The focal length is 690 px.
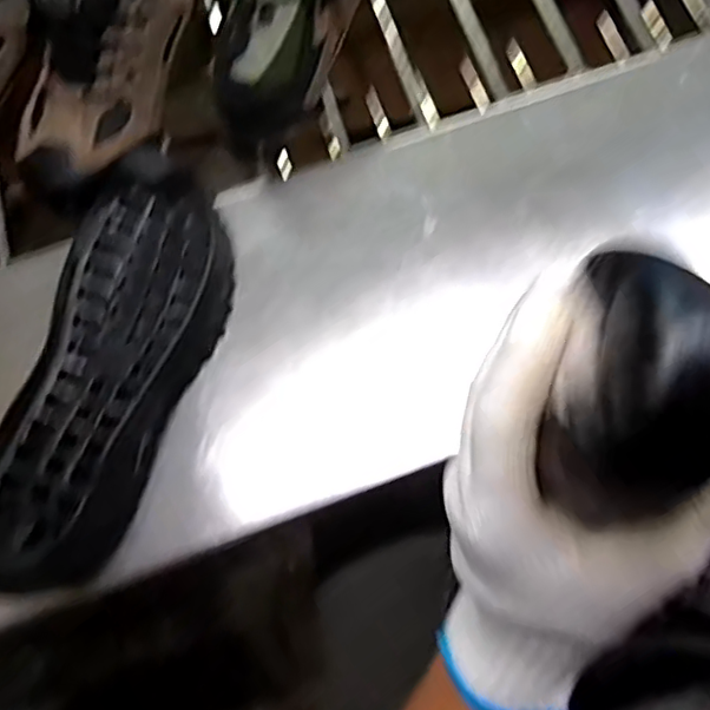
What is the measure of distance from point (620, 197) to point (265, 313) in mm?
274

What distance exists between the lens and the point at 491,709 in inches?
11.99

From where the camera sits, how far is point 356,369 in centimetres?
48.4

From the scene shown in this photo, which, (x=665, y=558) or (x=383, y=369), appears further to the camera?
(x=383, y=369)

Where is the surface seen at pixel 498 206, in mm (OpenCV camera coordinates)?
(107, -111, 492)

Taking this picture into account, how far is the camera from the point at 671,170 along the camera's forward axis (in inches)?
19.12

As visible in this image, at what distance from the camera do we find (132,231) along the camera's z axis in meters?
0.505

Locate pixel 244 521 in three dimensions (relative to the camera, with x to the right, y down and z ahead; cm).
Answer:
(-6.8, 10.4, 45.9)

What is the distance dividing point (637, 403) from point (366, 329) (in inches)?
12.14

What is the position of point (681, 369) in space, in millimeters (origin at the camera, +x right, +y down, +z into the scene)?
(90, 4, 183)

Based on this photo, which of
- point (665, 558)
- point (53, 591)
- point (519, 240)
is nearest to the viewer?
point (665, 558)

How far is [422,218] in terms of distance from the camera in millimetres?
493

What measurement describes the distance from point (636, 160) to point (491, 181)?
111 millimetres

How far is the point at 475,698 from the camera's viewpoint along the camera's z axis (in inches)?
12.10

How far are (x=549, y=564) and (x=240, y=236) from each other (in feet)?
1.100

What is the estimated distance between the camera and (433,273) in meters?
0.488

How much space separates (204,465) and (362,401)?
4.36 inches

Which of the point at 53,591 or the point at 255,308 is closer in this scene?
the point at 53,591

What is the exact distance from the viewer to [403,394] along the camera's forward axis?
0.472m

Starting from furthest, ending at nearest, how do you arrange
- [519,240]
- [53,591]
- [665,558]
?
1. [519,240]
2. [53,591]
3. [665,558]

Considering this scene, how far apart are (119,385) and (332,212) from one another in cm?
18.6

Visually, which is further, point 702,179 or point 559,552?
point 702,179

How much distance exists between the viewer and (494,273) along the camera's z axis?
48.4 centimetres
